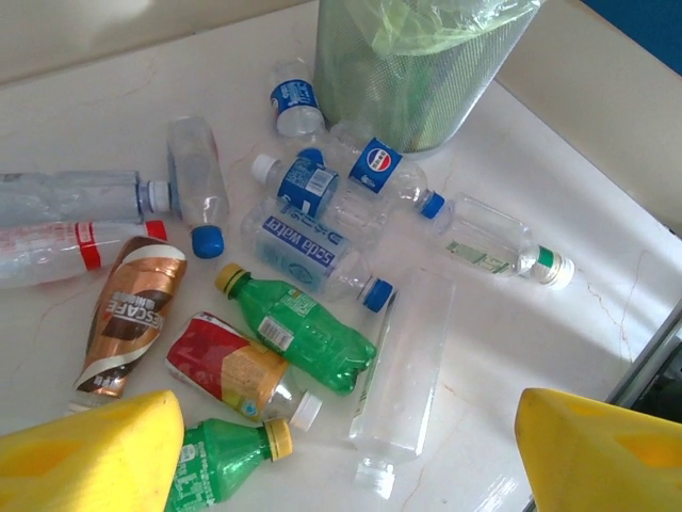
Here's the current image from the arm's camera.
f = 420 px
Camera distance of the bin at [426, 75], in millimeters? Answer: 432 millimeters
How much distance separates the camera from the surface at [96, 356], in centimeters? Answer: 33.4 centimeters
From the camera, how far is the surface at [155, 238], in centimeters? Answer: 37.0 centimeters
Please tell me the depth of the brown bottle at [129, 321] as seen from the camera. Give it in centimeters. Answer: 34.1 centimeters
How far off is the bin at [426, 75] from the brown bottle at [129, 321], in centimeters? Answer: 36.7 centimeters
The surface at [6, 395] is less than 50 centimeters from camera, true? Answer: Yes
